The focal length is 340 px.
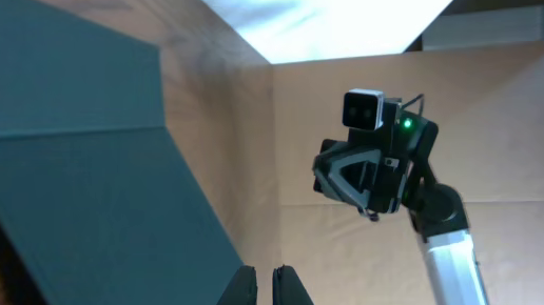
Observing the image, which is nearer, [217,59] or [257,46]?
[217,59]

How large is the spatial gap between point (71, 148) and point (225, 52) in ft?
1.269

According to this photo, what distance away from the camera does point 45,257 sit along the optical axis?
0.525 ft

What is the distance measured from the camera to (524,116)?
2.952ft

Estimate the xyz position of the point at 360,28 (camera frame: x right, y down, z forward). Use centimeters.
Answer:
(17.4, -24.5, 68.6)

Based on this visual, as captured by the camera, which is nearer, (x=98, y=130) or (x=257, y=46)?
(x=98, y=130)

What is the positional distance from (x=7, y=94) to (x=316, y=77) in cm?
85.5

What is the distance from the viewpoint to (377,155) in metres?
0.370

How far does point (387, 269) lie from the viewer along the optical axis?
987 millimetres

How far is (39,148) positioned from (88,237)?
57mm

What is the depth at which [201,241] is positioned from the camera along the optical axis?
0.970 feet

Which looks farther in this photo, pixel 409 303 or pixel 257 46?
pixel 409 303

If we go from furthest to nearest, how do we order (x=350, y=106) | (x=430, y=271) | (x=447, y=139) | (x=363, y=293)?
(x=363, y=293), (x=447, y=139), (x=430, y=271), (x=350, y=106)

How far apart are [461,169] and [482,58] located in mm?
299

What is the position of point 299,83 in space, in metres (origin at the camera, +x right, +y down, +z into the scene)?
(0.079, -0.195, 0.980)

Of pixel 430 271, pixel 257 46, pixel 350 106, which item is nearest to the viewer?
pixel 350 106

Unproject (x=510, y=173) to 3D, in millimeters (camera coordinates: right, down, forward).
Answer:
(637, 55, 912)

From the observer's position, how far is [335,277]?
101.5 centimetres

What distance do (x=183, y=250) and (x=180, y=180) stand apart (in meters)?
0.076

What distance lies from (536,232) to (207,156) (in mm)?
937

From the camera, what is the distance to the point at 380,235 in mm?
983

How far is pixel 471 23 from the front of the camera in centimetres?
121.2

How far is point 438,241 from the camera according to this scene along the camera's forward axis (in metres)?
0.431
